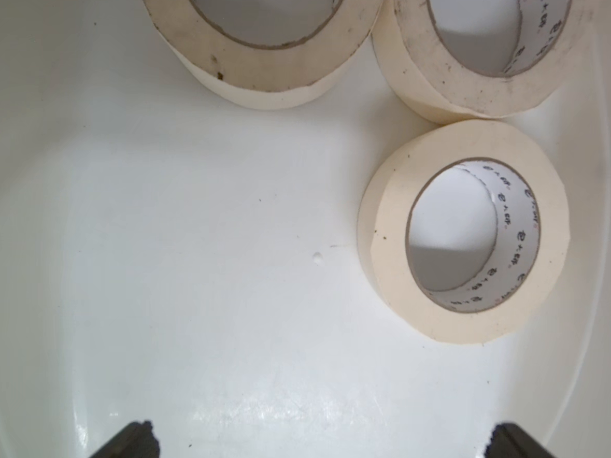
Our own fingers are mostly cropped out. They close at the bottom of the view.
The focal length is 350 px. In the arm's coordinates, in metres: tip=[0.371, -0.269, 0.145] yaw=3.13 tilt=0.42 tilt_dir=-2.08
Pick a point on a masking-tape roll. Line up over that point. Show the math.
Masking-tape roll: pixel (485, 309)
Where the gripper would land: (283, 309)
Offset right in the picture ≈ 0.113 m
Offset up in the picture ≈ 0.003 m
Picture right, in the arm's axes = (cos(yaw), sin(yaw)) = (cos(3.13), sin(3.13)) = (-1.000, 0.012)
Picture up, in the arm's axes = (-sin(yaw), cos(yaw)) = (-0.012, -1.000)
Move = offset right × picture right + offset up × picture up = 0.113 × (-1.000, 0.012) + 0.003 × (-0.012, -1.000) = (-0.113, -0.002) m
New position = tip + move = (0.371, -0.269) + (-0.113, -0.002) = (0.258, -0.271) m
Distance to move = √((-0.113)² + (-0.002)²) = 0.113 m
Lined up already (within 0.02 m)? 0.113 ≥ 0.02, so no
